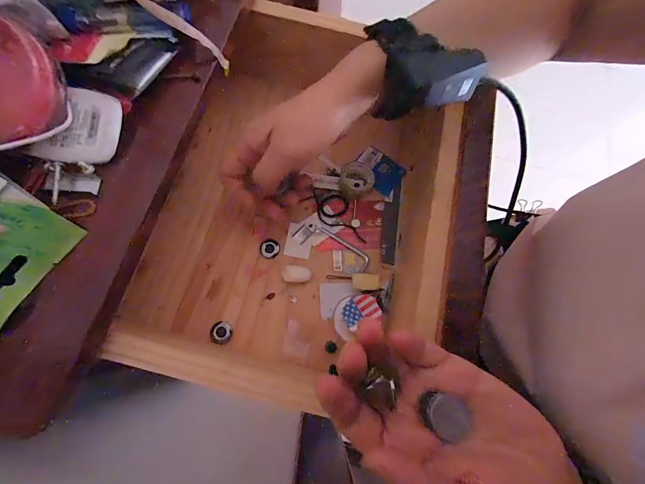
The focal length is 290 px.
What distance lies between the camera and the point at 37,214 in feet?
0.553

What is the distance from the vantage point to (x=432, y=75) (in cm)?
21.8

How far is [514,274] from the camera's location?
0.848 feet

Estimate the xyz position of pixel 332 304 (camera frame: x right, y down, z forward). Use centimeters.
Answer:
(0.9, 6.0, 28.3)

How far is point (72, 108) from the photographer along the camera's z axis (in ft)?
0.633

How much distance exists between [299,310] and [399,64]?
0.732 feet

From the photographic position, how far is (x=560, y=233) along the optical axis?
0.802 feet

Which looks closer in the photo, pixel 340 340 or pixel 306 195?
pixel 340 340

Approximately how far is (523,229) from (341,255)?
0.542 ft

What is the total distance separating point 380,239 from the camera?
30.5 cm

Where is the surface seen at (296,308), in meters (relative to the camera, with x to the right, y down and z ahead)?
(-0.025, 0.064, 0.283)

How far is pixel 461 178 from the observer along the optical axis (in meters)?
0.263

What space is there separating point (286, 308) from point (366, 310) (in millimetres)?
77

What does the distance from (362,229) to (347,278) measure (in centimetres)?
5.4

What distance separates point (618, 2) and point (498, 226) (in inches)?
6.66

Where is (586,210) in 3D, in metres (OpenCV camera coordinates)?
(0.211, -0.025, 0.234)

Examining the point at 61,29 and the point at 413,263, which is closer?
the point at 61,29

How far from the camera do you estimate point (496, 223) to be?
266 mm

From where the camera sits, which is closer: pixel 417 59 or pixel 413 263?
pixel 417 59

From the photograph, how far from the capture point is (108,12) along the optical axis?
0.206m

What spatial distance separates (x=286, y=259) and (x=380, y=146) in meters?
0.167
